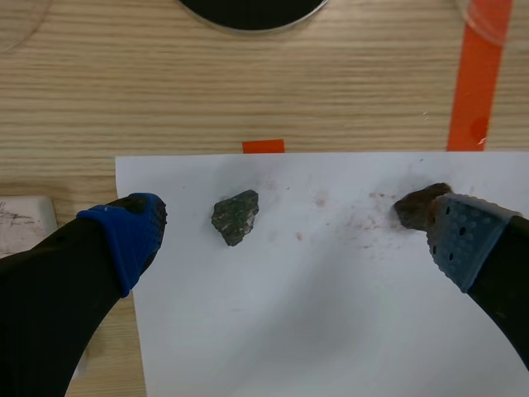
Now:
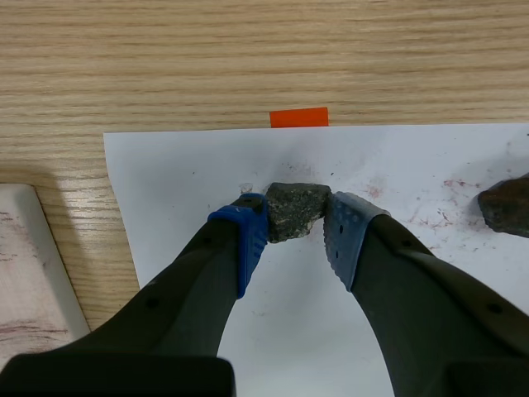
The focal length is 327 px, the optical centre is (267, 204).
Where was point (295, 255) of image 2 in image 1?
[262, 254]
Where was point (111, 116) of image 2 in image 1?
[123, 143]
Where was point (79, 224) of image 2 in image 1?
hidden
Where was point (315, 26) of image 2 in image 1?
[273, 84]
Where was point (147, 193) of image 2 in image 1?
hidden
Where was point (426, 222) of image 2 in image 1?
[360, 225]
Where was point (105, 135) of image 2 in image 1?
[117, 157]
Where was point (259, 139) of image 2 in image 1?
[234, 162]
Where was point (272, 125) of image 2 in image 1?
[244, 151]
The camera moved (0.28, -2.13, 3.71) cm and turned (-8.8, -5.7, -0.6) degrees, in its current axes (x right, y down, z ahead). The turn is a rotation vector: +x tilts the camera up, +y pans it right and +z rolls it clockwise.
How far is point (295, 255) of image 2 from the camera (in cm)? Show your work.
Same point in image 1: (262, 254)
Lens distortion: small
Corrected for the turn = (262, 254) rotated by (8.8, 5.7, 0.6) degrees = (294, 204)
Parallax in y = 204 - 255 = -51 px
Pixels from centre = 204 - 204 = 0 px
Depth = (focal length * move down - pixels from centre * move ahead) / parallax = (327 * (-2.13) - 0 * 3.71) / (-51) = (-696.51 - 0) / (-51) = -696.51 / (-51) = 13.7 cm
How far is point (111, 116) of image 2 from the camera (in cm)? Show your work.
Same point in image 1: (123, 143)
Lens distortion: small
Corrected for the turn = (123, 143) rotated by (8.8, 5.7, 0.6) degrees = (156, 91)
Parallax in x = 156 - 111 = 45 px
Pixels from centre = 156 - 267 = -111 px
Depth = (focal length * move right - pixels from centre * move ahead) / parallax = (327 * 0.28 - (-111) * 3.71) / 45 = (91.56 - (-411.81)) / 45 = 503.37 / 45 = 11.2 cm
